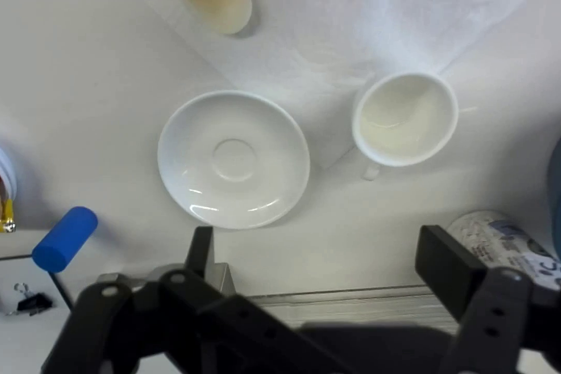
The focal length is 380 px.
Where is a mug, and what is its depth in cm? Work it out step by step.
Pixel: (405, 120)
Edges: (395, 76), (414, 164)
Size in pixels = sqrt((414 - 395)**2 + (164 - 76)**2) = 90 px
True size ~ 6.9 cm
Depth = focal length * true size / size in pixels = 380 * 6.9 / 90 = 29.1 cm
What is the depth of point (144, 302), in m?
0.112
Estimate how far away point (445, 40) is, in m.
0.262
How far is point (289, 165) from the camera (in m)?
0.310
